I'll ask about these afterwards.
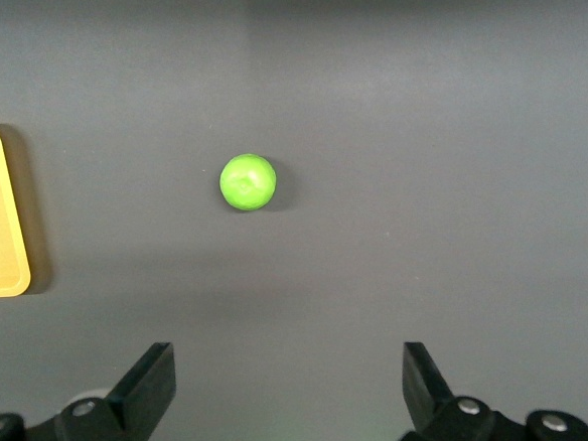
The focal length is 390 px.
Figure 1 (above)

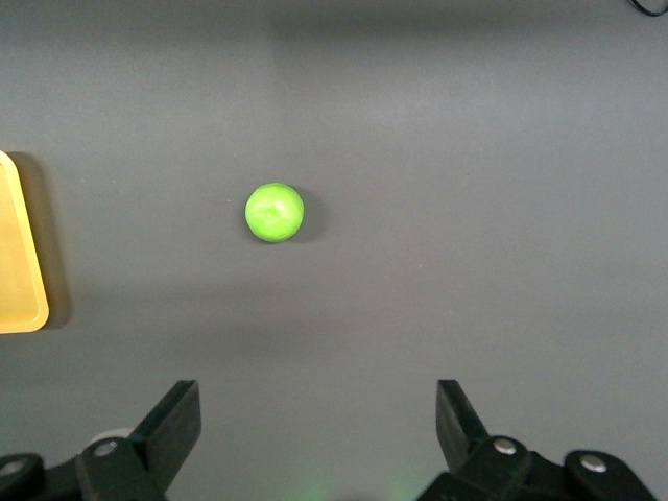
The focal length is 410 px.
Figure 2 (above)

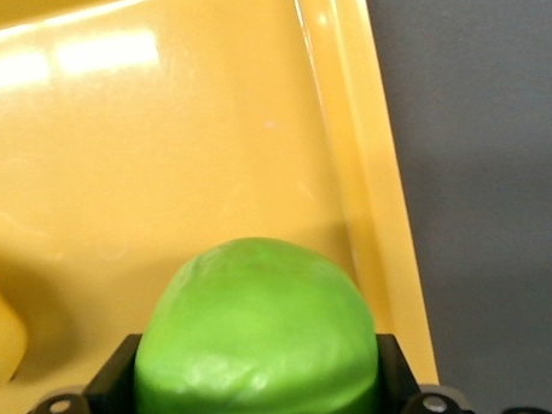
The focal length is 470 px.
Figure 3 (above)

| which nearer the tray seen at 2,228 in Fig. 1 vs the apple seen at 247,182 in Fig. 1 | the apple |
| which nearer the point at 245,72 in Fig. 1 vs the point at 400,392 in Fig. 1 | the point at 245,72 in Fig. 1 |
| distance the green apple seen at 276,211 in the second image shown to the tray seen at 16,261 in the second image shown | 41.1 cm |
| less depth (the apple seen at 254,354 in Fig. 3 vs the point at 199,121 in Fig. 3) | the apple seen at 254,354 in Fig. 3 |
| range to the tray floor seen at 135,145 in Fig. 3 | 21.5 cm |
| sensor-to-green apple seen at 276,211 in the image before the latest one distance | 50.2 cm |
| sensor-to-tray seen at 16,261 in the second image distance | 58.9 cm |
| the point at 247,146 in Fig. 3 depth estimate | 21.5 cm |
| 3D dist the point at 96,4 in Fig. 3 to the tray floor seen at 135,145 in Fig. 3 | 6.4 cm |
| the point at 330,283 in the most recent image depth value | 12.7 cm |
